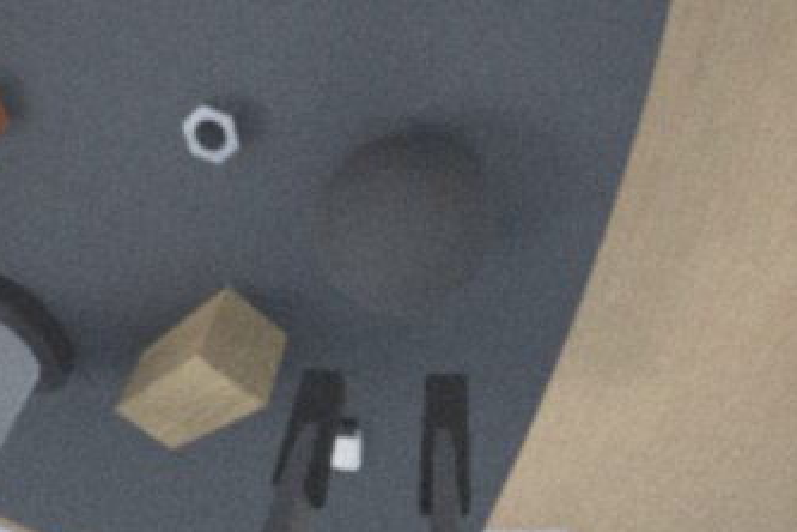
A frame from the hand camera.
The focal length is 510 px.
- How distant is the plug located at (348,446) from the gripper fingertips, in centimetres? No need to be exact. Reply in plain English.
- About 19 cm straight-line.
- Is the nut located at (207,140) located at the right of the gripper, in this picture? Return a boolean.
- False
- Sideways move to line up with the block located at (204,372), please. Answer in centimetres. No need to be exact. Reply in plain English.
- 8 cm left to line up with the block located at (204,372).
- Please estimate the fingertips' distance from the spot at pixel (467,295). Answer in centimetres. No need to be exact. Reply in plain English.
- The gap is 11 cm.
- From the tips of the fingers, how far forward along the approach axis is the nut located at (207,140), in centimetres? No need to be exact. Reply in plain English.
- Roughly 8 cm.
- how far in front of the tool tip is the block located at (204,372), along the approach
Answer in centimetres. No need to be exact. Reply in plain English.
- Estimated 5 cm.
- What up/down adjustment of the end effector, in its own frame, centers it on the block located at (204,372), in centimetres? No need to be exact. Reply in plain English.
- 6 cm down in the wrist view.
